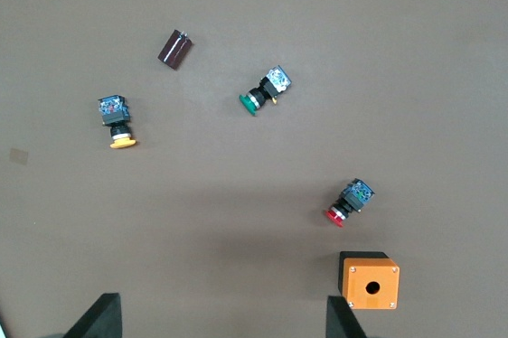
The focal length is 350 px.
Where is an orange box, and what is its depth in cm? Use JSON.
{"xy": [369, 276], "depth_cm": 53.2}
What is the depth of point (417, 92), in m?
0.548
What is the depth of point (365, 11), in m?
0.531
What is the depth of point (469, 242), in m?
0.583
